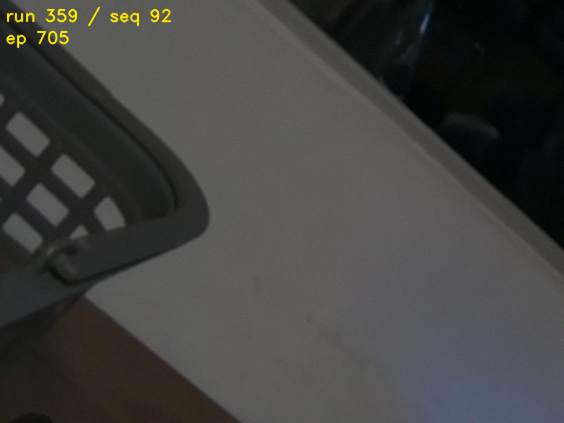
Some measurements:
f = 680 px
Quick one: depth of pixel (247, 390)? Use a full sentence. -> As far as I can tell, pixel (247, 390) is 75.2cm from the camera.
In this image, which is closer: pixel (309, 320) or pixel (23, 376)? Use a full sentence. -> Measured from the camera, the closer of pixel (309, 320) and pixel (23, 376) is pixel (23, 376).
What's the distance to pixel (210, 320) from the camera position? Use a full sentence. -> Relative to the camera, pixel (210, 320) sits at a depth of 74.3cm.
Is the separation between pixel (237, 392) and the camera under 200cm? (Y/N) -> Y
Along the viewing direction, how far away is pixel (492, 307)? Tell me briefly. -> In this image, the depth of pixel (492, 307) is roughly 70.1cm.
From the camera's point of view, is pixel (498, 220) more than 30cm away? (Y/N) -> Y
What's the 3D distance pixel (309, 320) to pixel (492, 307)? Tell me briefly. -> Pixel (492, 307) lies at a distance from pixel (309, 320) of about 19.7cm.
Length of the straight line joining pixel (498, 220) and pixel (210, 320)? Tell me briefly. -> The Euclidean distance from pixel (498, 220) to pixel (210, 320) measures 32.6cm.
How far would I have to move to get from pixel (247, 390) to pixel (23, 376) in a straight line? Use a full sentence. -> The actual distance between pixel (247, 390) and pixel (23, 376) is close to 24.1cm.
